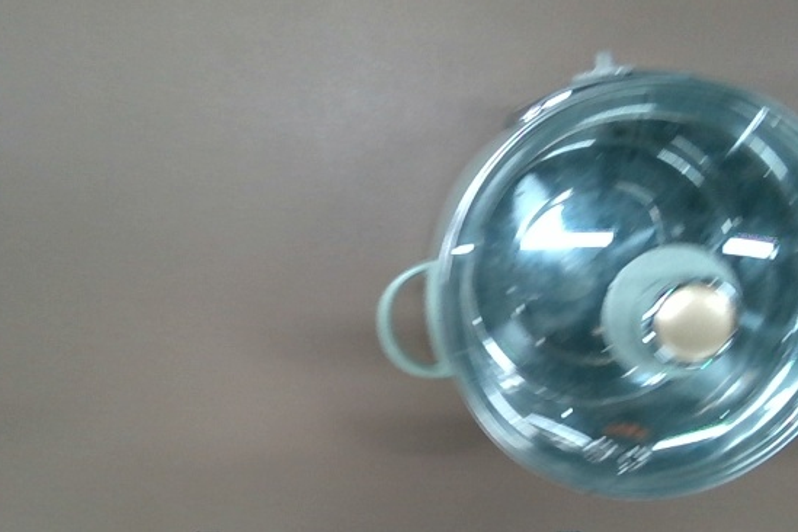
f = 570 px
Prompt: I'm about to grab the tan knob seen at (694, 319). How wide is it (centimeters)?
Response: approximately 3.5 centimeters

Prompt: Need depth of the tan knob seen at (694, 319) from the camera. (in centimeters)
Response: approximately 26.2 centimeters

